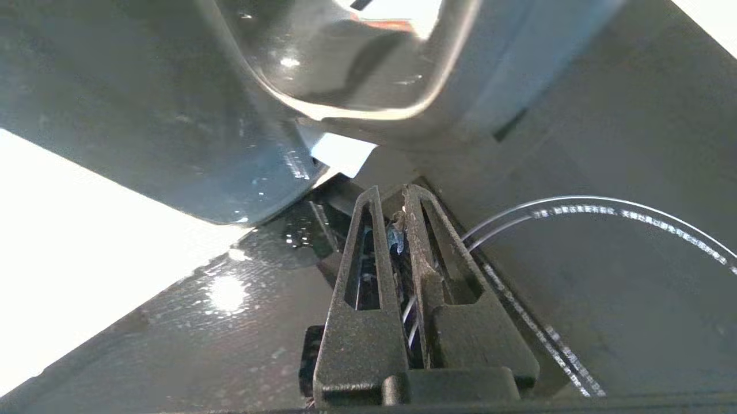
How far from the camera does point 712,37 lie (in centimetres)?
18.2

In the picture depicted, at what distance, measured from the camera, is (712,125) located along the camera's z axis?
17.3cm

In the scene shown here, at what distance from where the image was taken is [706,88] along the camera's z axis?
0.582 feet

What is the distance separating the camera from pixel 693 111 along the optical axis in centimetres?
17.5
